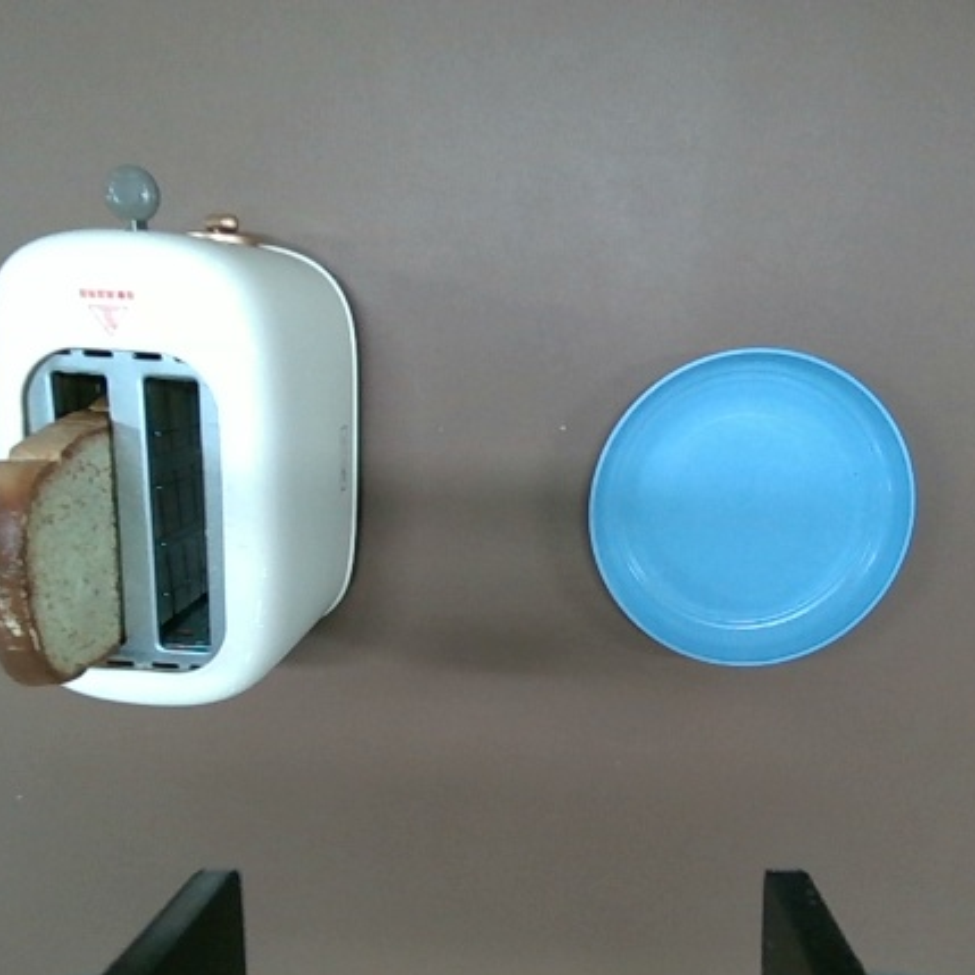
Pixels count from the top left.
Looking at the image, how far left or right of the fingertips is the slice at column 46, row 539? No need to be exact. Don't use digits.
Left by twenty centimetres
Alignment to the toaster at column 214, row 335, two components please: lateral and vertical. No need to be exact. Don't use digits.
Left by fourteen centimetres, up by fourteen centimetres
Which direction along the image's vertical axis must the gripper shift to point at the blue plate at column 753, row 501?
Up
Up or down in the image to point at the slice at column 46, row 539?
Up
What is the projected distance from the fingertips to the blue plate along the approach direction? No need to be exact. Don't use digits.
Forty centimetres
